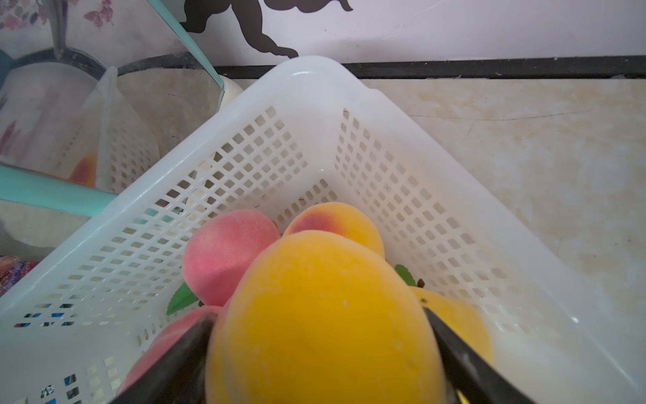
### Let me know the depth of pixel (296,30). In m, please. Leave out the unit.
0.275

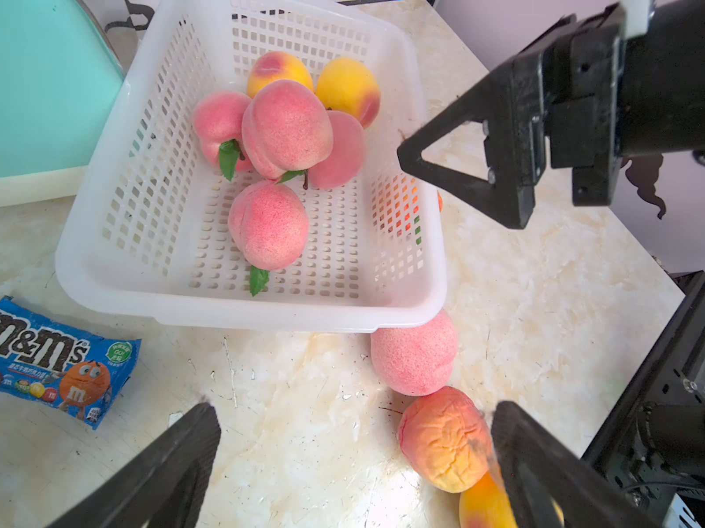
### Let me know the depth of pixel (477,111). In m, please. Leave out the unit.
0.132

